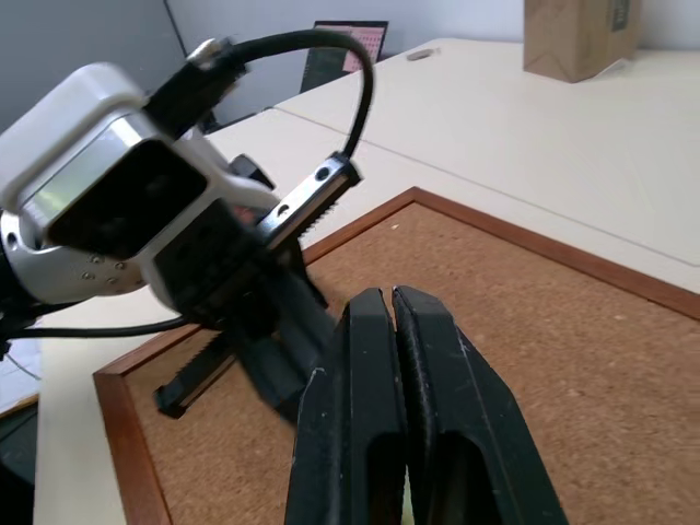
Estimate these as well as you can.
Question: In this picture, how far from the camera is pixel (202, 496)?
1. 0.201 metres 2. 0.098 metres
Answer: 1. 0.201 metres

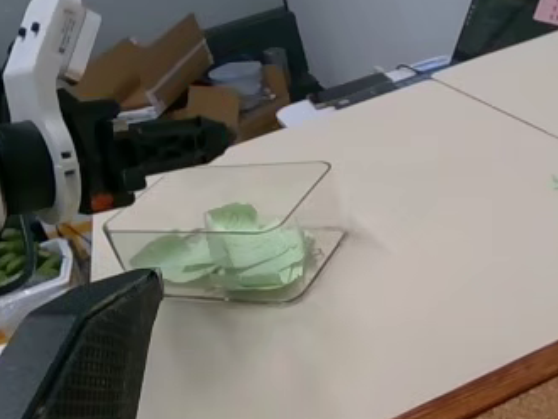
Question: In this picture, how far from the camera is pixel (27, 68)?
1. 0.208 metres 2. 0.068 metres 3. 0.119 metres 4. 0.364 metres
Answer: 4. 0.364 metres

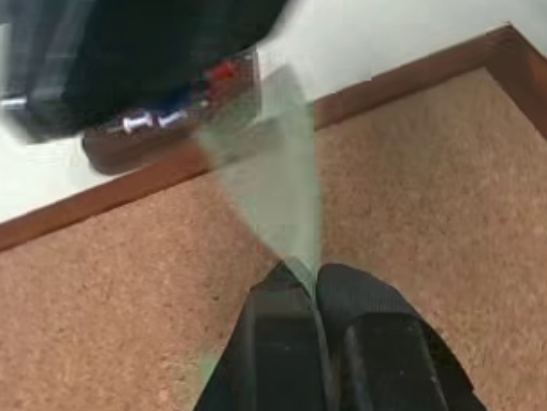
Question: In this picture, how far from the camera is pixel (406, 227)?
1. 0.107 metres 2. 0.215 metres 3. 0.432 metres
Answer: 2. 0.215 metres

